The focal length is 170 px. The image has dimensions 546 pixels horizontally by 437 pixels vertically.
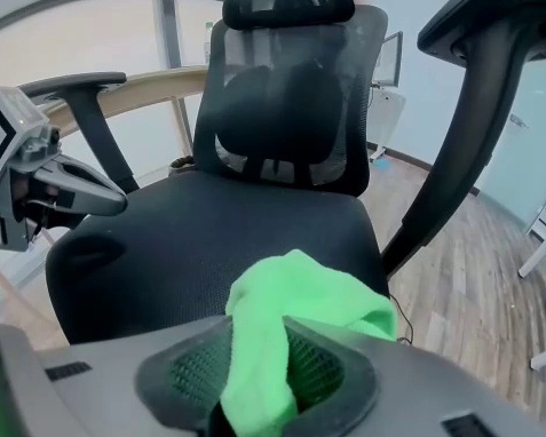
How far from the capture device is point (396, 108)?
5.831 feet

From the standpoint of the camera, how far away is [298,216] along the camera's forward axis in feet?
0.89

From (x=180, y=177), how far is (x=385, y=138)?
266.1 cm

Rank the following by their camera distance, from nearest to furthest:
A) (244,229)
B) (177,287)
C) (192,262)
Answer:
1. (177,287)
2. (192,262)
3. (244,229)

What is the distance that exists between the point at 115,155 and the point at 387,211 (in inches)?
58.51

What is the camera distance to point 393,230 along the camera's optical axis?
101.7cm

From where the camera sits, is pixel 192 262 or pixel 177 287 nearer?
pixel 177 287

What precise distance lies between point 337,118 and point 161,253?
0.41 metres

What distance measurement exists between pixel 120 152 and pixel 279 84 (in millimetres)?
384

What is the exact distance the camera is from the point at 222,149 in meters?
0.45

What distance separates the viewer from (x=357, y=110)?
319mm

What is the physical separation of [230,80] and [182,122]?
1.40 meters

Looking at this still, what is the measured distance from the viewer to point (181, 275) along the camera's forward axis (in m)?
0.17

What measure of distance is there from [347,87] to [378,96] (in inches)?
90.83

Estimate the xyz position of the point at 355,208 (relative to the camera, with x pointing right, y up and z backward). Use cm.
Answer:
(14.7, 1.8, -29.6)

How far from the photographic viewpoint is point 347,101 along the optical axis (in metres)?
0.32

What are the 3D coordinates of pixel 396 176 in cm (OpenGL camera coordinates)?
(134.7, 46.8, -167.9)

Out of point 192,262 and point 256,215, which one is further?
point 256,215

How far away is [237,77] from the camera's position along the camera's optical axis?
1.253 ft

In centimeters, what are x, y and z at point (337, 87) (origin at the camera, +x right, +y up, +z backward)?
(14.4, 28.8, -32.5)

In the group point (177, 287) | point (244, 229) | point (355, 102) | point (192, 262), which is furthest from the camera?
point (355, 102)

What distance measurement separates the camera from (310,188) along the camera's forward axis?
438 mm
